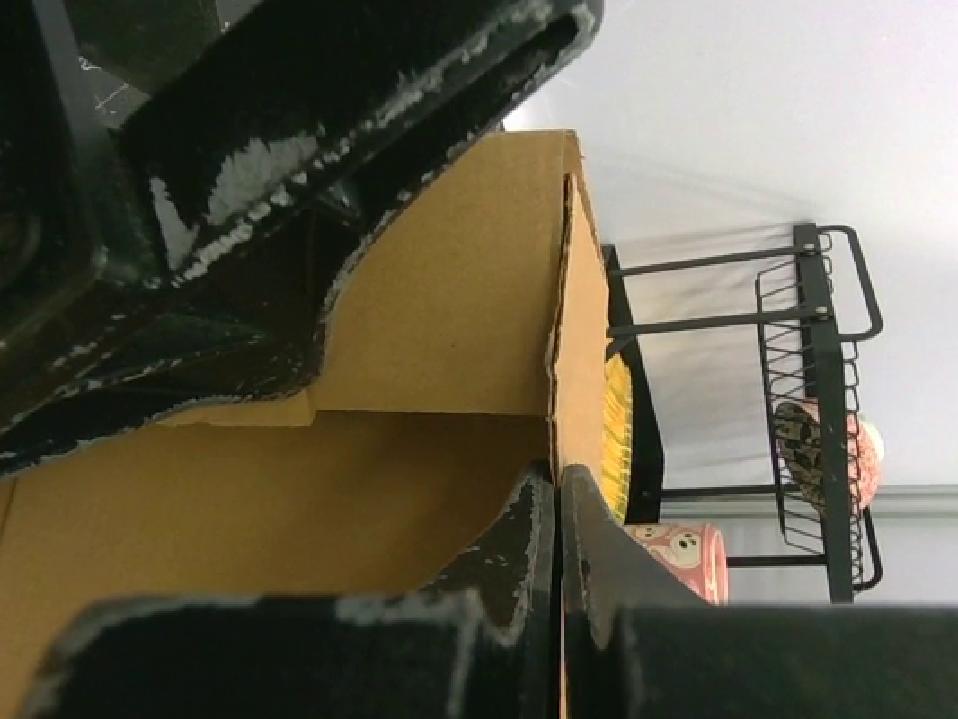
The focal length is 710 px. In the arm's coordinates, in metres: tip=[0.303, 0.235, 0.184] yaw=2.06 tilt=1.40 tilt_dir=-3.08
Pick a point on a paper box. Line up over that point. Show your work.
Paper box: at (461, 376)
Going straight down, the gripper lands at: (355, 491)
Gap right in the image: about -0.015 m, ignoring height (the point only appears right of the landing spot because of the viewpoint)
Gap up in the image: about 0.021 m
Image right, in the arm's axes = (cos(yaw), sin(yaw)) = (cos(2.06), sin(2.06)) = (-0.470, 0.883)
Image up, in the arm's axes = (-sin(yaw), cos(yaw)) = (-0.883, -0.470)
Move = gap right * image right + gap up * image up = -0.015 * (-0.470, 0.883) + 0.021 * (-0.883, -0.470) = (-0.011, -0.023) m
New position = tip + move = (0.303, 0.235) + (-0.011, -0.023) = (0.292, 0.212) m
Length of the move = sqrt((-0.011)^2 + (-0.023)^2) = 0.025 m
Already lined up (within 0.02 m)? 0.025 >= 0.02, so no
